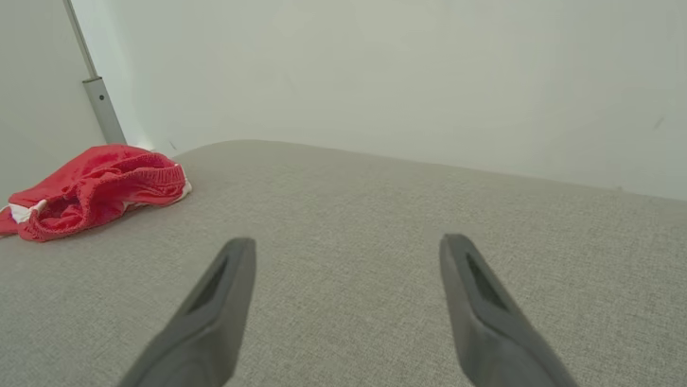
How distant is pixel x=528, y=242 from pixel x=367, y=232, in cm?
~11.1 cm

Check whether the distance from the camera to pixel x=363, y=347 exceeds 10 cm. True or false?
true

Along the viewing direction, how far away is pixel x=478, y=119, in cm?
~62.7 cm

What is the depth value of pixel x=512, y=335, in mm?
~74 mm

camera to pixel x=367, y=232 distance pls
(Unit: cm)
~33.7 cm

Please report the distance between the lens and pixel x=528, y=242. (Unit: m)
~0.309 m

